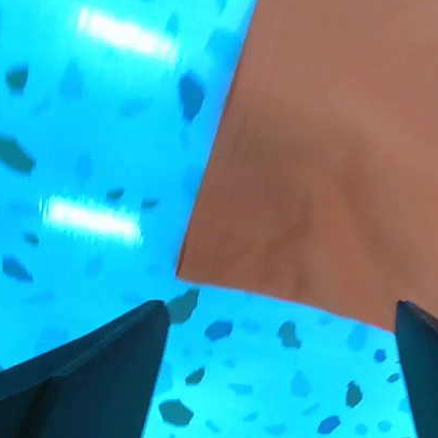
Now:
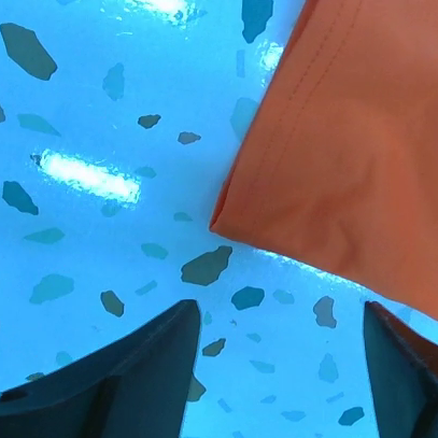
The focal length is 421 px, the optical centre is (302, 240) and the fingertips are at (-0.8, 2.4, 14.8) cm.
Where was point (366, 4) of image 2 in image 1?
[276, 82]
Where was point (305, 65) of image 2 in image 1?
[235, 134]
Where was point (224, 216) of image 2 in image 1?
[186, 263]
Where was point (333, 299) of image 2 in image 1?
[294, 323]
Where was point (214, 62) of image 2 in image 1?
[162, 141]
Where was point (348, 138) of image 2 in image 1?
[282, 186]
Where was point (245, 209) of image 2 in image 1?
[203, 255]
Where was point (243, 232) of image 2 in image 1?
[206, 275]
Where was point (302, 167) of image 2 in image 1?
[248, 215]
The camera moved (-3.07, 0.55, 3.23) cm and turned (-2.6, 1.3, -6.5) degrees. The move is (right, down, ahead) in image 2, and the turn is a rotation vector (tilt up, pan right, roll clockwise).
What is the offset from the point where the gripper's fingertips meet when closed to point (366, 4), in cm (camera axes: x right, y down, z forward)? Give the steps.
In image 1: (276, 82)
Lens distortion: small
With the camera's turn undone = (276, 82) rotated by (2.6, -1.3, 6.5) degrees = (285, 57)
Disparity in x = 285 − 366 = -81 px
Pixels from centre = 285 − 302 = -17 px
Depth = (focal length × move right − pixels from centre × move ahead) / disparity = (421 × (-3.07) − (-17) × 3.23) / (-81) = (-1292.47 − (-54.91)) / (-81) = -1237.56 / (-81) = 15.3 cm
Right of the camera = (x − centre x) × depth / focal length = (366 − 302) × 15.3 / 421 = 2.3 cm
Down from the camera = (y − centre y) × depth / focal length = (4 − 240) × 15.3 / 421 = -8.6 cm
From the fingertips = (right, down, depth) − fingertips = (2.3, -8.6, 15.3) − (-0.8, 2.4, 14.8) = (3.1, -11.0, 0.5) cm
Between the fingers? no
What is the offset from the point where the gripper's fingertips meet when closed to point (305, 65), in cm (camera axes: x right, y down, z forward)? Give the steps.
In image 1: (235, 134)
Lens distortion: small
With the camera's turn undone = (235, 134) rotated by (2.6, -1.3, 6.5) degrees = (238, 105)
Disparity in x = 238 − 305 = -67 px
Pixels from centre = 238 − 302 = -64 px
Depth = (focal length × move right − pixels from centre × move ahead) / disparity = (421 × (-3.07) − (-64) × 3.23) / (-67) = (-1292.47 − (-206.72)) / (-67) = -1085.75 / (-67) = 16.2 cm
Right of the camera = (x − centre x) × depth / focal length = (305 − 302) × 16.2 / 421 = 0.1 cm
Down from the camera = (y − centre y) × depth / focal length = (65 − 240) × 16.2 / 421 = -6.7 cm
From the fingertips = (right, down, depth) − fingertips = (0.1, -6.7, 16.2) − (-0.8, 2.4, 14.8) = (0.9, -9.1, 1.4) cm
Between the fingers? no
